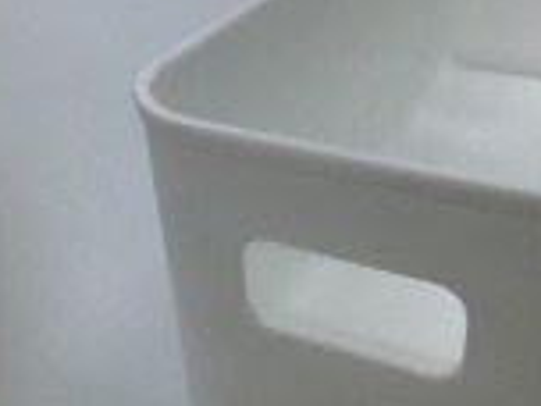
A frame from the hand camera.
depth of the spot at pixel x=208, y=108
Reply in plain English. The spot at pixel x=208, y=108 is at a depth of 17.2 centimetres.
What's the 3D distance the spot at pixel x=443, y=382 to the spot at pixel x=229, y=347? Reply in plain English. Going straight from the spot at pixel x=443, y=382 to the spot at pixel x=229, y=347 covers 4.5 centimetres.
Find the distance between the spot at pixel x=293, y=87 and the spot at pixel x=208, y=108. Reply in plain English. The vector from the spot at pixel x=293, y=87 to the spot at pixel x=208, y=108 has a length of 4.8 centimetres.
